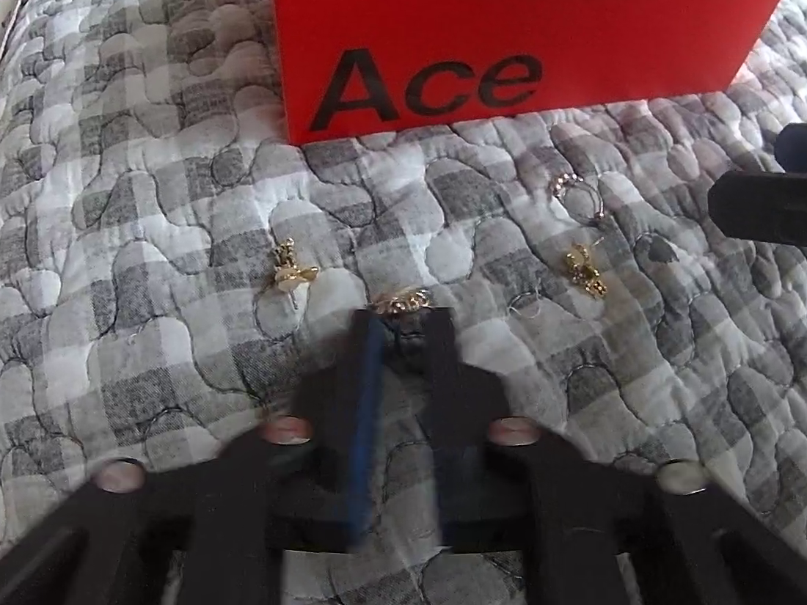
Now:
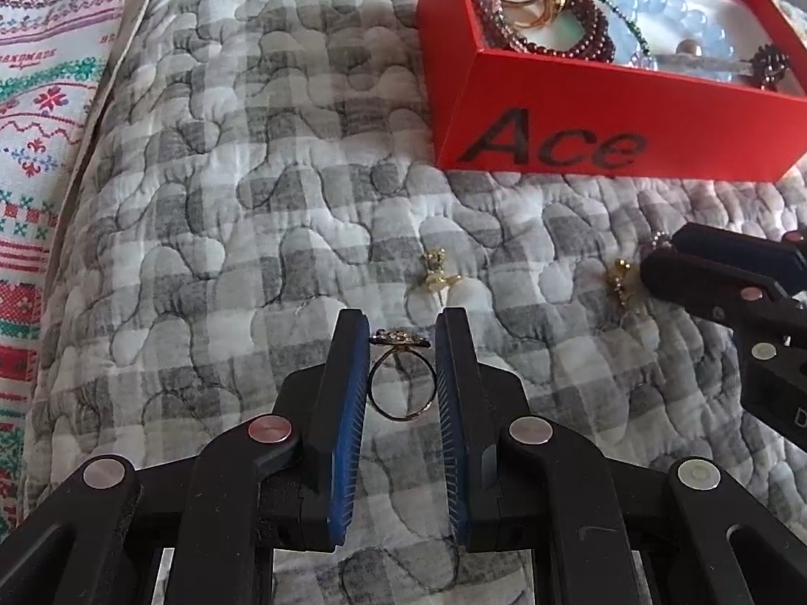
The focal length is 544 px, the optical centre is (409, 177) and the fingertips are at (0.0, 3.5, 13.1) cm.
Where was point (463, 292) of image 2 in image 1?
[326, 286]
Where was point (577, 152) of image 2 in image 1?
[454, 92]
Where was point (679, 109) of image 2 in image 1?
[570, 13]
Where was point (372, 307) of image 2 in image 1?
[212, 322]
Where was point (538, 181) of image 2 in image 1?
[416, 136]
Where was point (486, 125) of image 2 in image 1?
[326, 78]
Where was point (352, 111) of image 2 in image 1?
[190, 99]
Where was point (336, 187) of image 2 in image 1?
[170, 188]
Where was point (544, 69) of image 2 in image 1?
out of view
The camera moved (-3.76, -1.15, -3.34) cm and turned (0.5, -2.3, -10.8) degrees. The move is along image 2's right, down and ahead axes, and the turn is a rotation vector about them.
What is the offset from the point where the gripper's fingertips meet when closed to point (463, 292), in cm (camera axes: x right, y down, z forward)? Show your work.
In image 1: (326, 286)
Lens distortion: small
Corrected for the turn = (326, 286) rotated by (-0.5, 2.3, 10.8) degrees = (329, 275)
Disparity in x = 329 - 463 = -134 px
Pixels from centre = 329 - 409 = -80 px
Depth = (focal length * move right - pixels from centre * move ahead) / disparity = (544 * (-3.76) - (-80) * (-3.34)) / (-134) = (-2045.44 - 267.2) / (-134) = -2312.64 / (-134) = 17.3 cm
Right of the camera = (x - centre x) * depth / focal length = (463 - 409) * 17.3 / 544 = 1.7 cm
Down from the camera = (y - centre y) * depth / focal length = (292 - 177) * 17.3 / 544 = 3.7 cm
From the fingertips = (right, down, depth) - fingertips = (1.7, 3.7, 17.3) - (0.0, 3.5, 13.1) = (1.7, 0.2, 4.2) cm
Between the fingers? no
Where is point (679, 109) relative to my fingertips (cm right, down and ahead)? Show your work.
In image 1: (570, 13)
Lens distortion: too large to triangulate
Depth by eye ~ 17.9 cm
Right of the camera ~ 9.8 cm
Down from the camera ~ -2.5 cm
From the fingertips = (right, down, depth) - fingertips = (9.8, -2.5, 17.9) - (0.0, 3.5, 13.1) = (9.8, -6.0, 4.8) cm
Between the fingers? no
